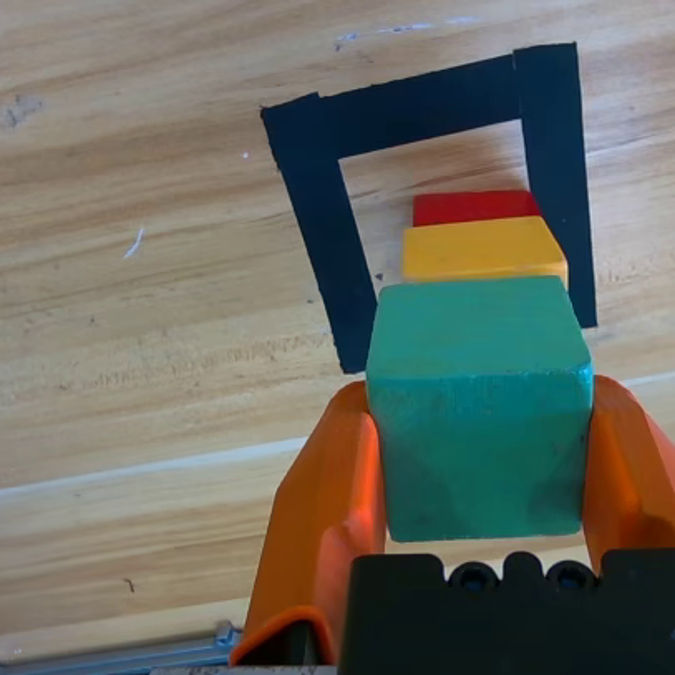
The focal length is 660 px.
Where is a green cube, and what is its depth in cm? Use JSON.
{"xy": [478, 369], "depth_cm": 12.4}
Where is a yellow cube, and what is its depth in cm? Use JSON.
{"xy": [503, 246], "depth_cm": 17.1}
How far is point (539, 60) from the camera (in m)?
0.205
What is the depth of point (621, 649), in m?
0.071
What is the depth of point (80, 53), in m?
0.201
